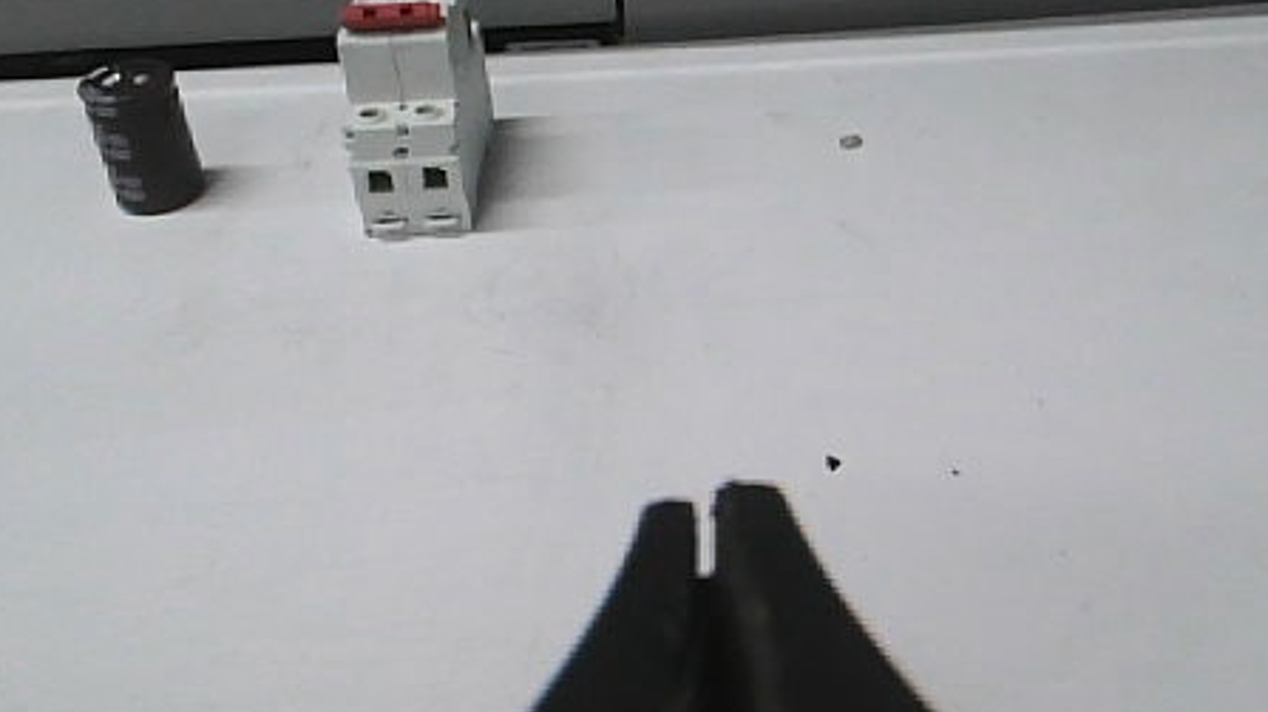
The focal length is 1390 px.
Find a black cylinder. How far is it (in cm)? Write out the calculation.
Location: (131, 97)
Opposite edges: (119, 64), (168, 212)
Span in pixels = √((168 - 119)² + (212 - 64)²) = 156 px
Physical span ≈ 5.2 cm
Depth = focal length · physical span / span in pixels = 1390 · 5.2 / 156 = 46.3 cm
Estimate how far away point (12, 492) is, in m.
0.36
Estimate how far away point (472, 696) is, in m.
0.30
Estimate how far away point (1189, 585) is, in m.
0.32
